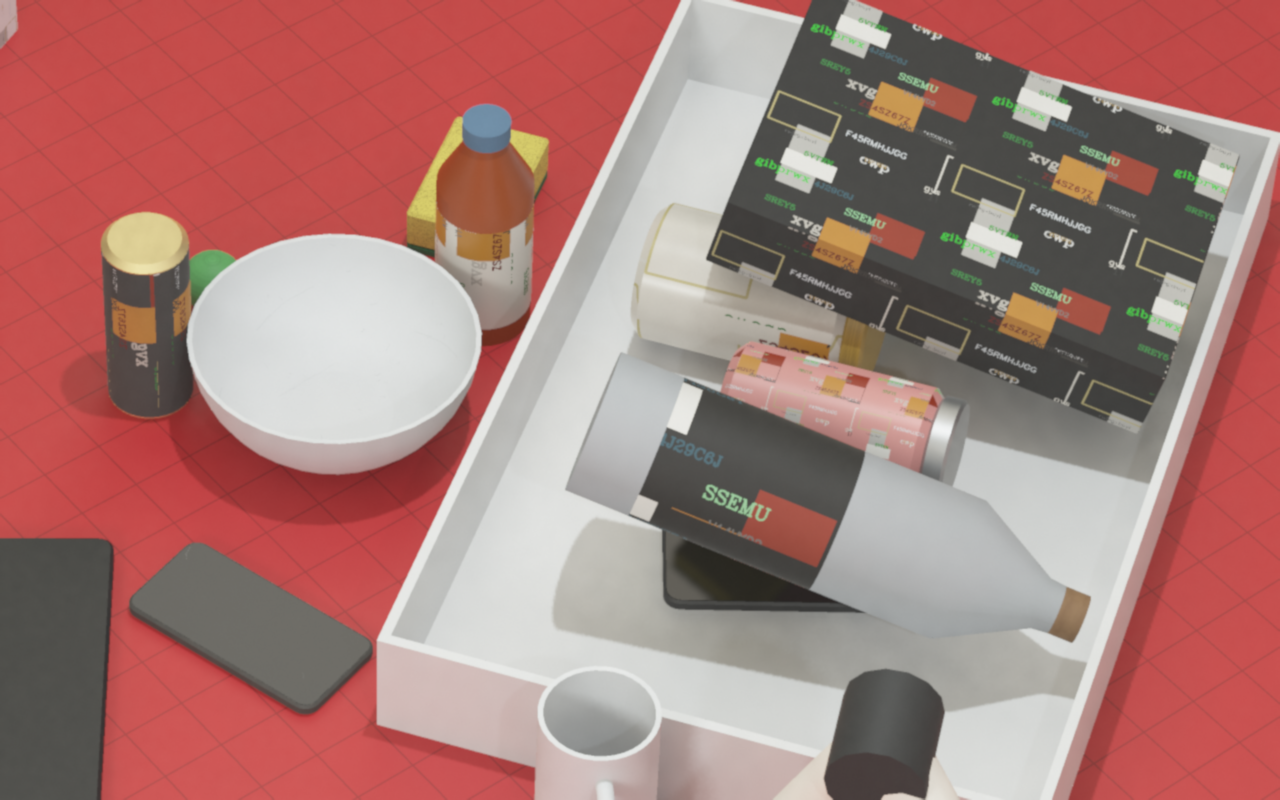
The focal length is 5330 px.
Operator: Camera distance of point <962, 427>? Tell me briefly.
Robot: Close to 3.20 meters.
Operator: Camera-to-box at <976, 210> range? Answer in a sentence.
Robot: The depth is 3.26 meters.
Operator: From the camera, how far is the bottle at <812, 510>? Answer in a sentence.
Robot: The depth is 3.09 meters.
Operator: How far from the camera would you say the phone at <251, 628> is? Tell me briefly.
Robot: 3.17 meters, roughly.
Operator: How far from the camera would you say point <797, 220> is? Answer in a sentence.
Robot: I'd say 3.22 meters.
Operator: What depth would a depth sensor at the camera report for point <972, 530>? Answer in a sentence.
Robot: It's roughly 3.10 meters from the lens.
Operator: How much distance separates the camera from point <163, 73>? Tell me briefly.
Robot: 3.52 meters from the camera.
